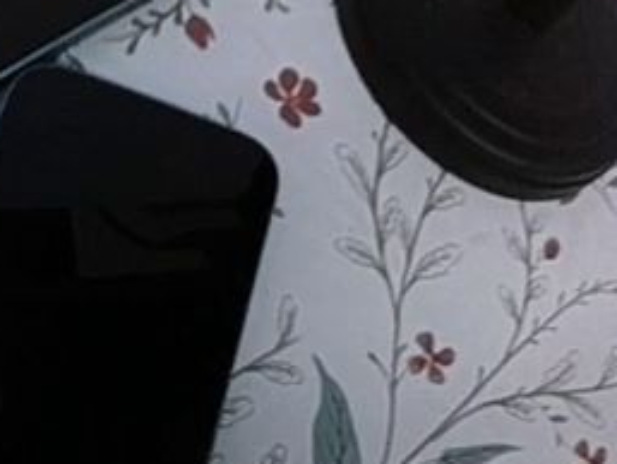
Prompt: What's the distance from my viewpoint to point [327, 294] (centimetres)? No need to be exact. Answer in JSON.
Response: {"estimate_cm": 21}

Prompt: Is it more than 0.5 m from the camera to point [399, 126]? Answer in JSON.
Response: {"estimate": false}

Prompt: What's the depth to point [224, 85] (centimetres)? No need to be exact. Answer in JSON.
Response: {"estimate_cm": 22}

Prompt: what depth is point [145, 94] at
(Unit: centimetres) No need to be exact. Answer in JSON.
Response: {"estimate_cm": 20}

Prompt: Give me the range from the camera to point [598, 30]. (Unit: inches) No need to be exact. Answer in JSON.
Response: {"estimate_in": 10}

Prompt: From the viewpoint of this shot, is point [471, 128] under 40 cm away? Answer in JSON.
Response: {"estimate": true}

